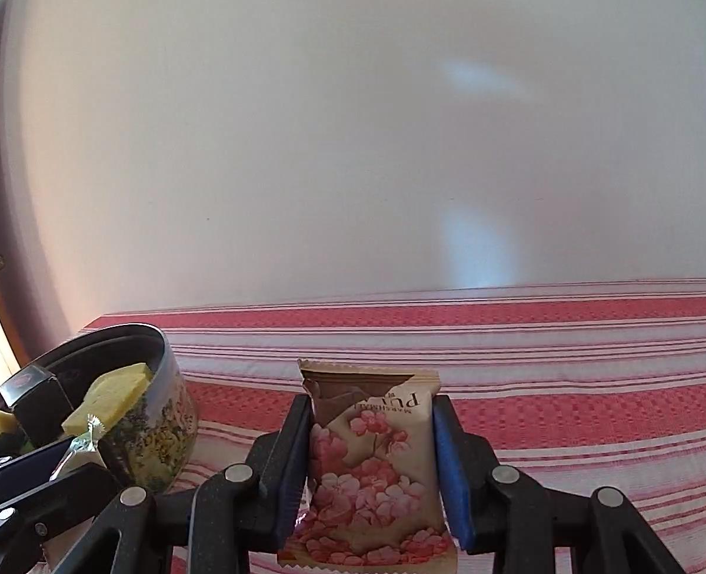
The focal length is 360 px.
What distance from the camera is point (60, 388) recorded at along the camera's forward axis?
262 mm

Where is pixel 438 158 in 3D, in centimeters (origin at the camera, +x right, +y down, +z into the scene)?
(9.4, -14.3, 37.7)

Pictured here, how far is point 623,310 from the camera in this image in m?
0.296

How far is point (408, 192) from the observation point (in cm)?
40.2

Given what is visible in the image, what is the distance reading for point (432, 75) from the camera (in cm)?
34.0

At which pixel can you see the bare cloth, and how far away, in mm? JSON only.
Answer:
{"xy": [629, 375], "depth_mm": 209}

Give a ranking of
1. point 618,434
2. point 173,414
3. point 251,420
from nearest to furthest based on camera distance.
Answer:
1. point 618,434
2. point 173,414
3. point 251,420

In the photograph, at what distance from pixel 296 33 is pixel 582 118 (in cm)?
34.1

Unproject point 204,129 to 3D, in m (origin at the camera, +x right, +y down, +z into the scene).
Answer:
(-0.200, -0.214, 0.428)

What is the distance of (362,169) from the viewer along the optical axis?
0.404m

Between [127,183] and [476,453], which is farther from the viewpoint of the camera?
[127,183]

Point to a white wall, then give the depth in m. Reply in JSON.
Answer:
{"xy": [365, 140], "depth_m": 0.389}

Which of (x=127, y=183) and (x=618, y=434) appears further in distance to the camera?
(x=127, y=183)

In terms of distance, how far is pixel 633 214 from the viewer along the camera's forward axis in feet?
1.095

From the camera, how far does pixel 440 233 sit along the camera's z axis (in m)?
0.412

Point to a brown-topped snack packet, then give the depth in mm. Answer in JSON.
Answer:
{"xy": [373, 464], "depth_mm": 94}

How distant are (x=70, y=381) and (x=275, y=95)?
1.283ft

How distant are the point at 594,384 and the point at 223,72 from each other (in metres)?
0.520

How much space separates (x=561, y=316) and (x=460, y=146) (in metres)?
0.209

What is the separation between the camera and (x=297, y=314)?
442 mm
